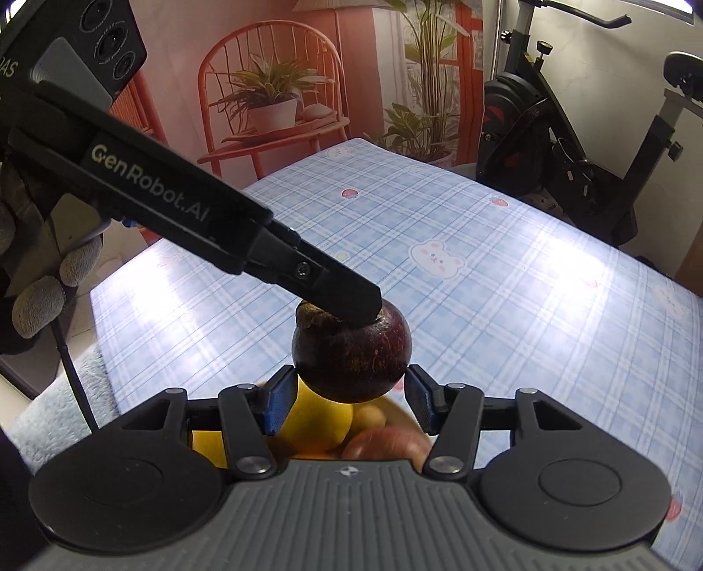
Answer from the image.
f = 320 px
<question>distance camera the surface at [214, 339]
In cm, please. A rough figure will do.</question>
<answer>31 cm or so.</answer>
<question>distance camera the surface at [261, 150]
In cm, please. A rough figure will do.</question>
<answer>87 cm or so.</answer>
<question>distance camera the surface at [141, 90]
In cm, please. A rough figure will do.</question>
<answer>62 cm or so.</answer>
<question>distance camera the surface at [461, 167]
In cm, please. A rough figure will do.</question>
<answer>112 cm or so.</answer>
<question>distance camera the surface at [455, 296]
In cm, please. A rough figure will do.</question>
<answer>31 cm or so.</answer>
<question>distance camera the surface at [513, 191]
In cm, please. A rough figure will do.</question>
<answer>110 cm or so.</answer>
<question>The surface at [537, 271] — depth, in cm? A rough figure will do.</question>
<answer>Depth: 32 cm.</answer>
